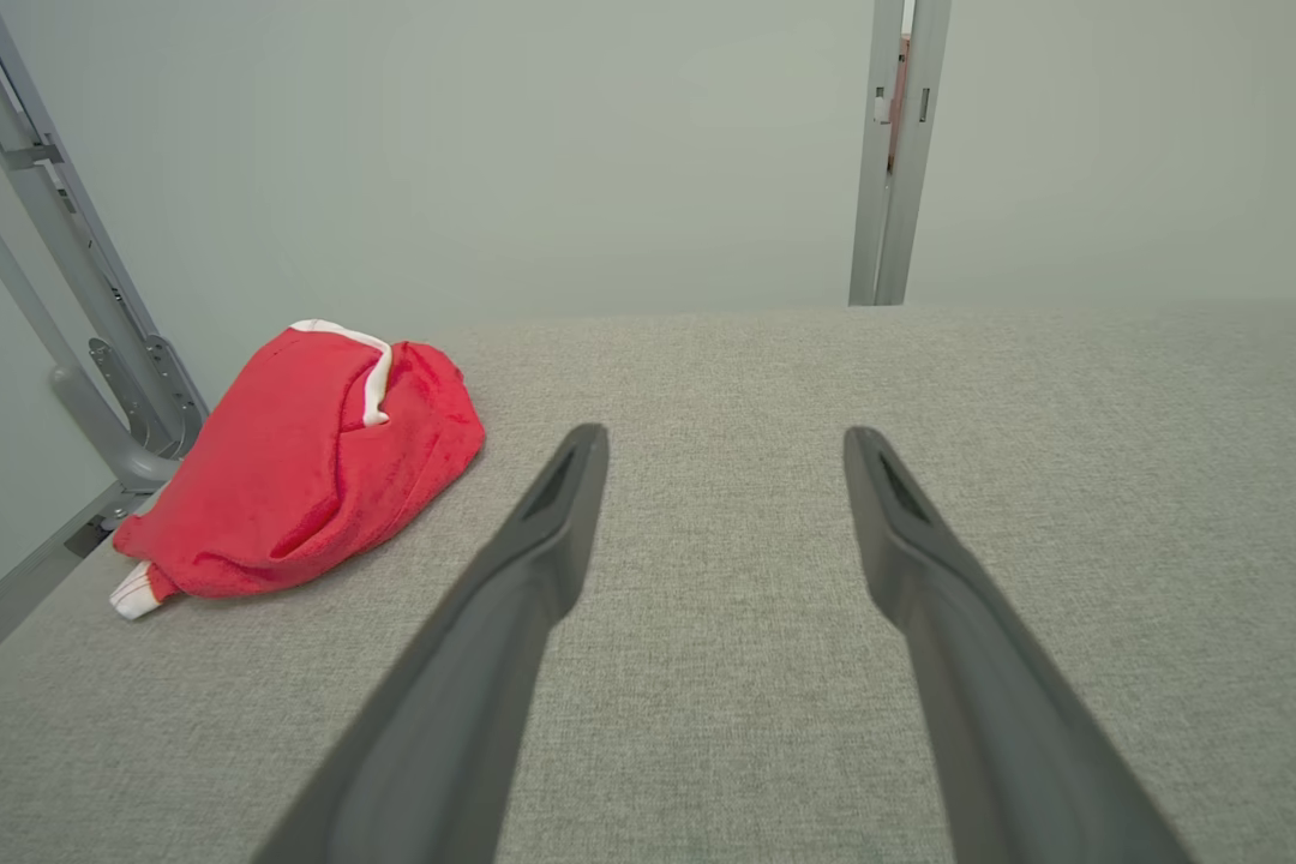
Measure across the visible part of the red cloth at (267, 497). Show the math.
Physical size: about 17.7 cm
Endpoints: (157, 600), (429, 347)
Size in the image = sqrt((429 - 157)^2 + (600 - 347)^2) = 371 px
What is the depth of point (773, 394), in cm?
34.8
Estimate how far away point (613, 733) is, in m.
0.192
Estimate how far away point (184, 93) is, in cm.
64.3
